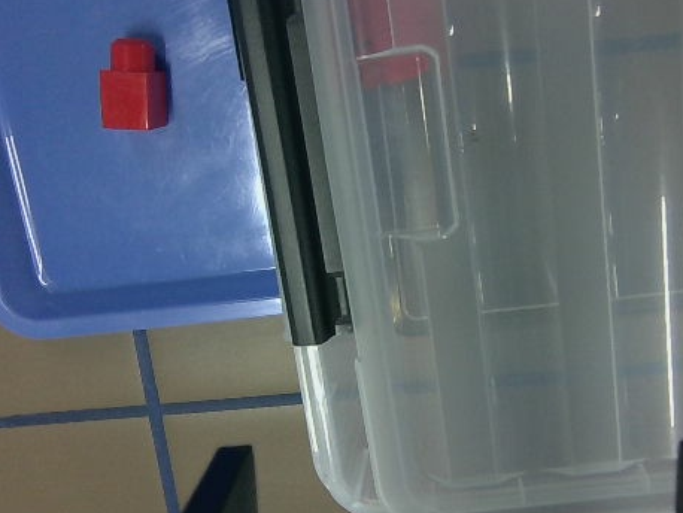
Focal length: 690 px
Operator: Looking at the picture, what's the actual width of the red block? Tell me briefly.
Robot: The width of the red block is 4.1 centimeters.
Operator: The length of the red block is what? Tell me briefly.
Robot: The longest measurement of the red block is around 6.0 centimeters.
